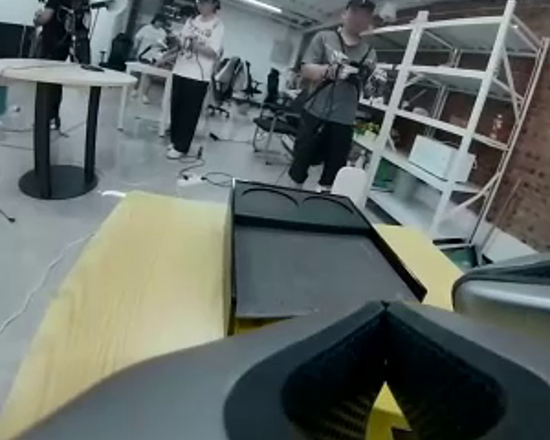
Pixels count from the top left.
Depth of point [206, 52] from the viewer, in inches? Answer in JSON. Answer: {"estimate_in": 138.5}
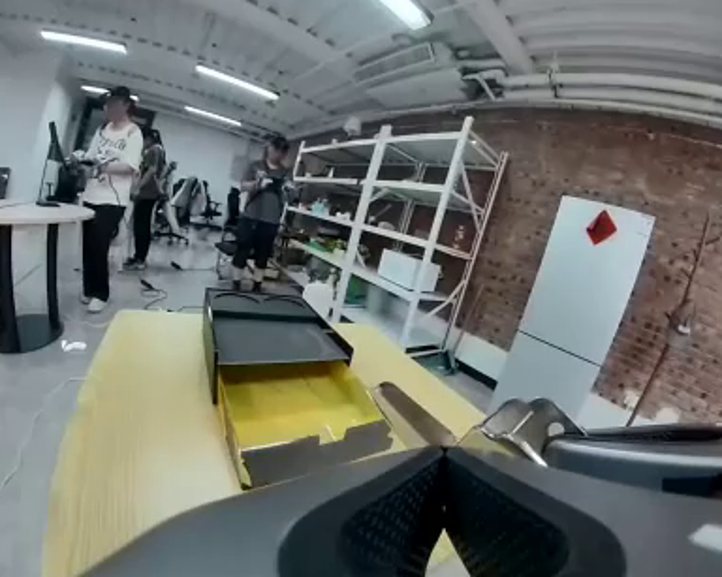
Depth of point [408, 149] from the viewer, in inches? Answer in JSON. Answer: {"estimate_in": 144.2}
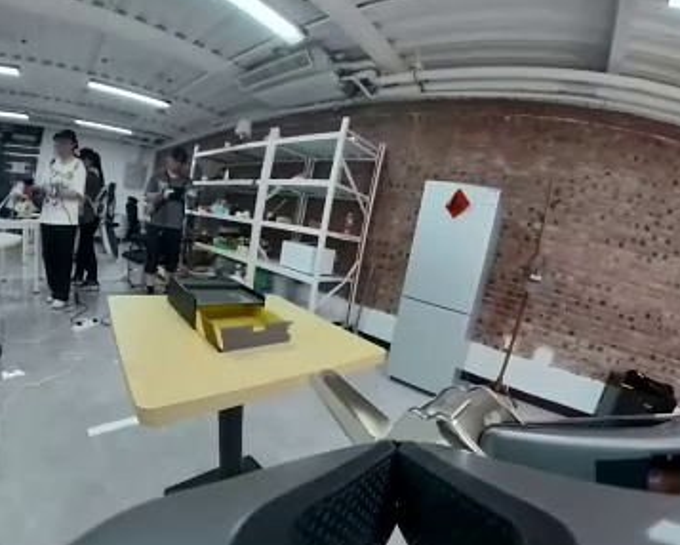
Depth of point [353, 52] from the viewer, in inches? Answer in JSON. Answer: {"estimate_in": 145.0}
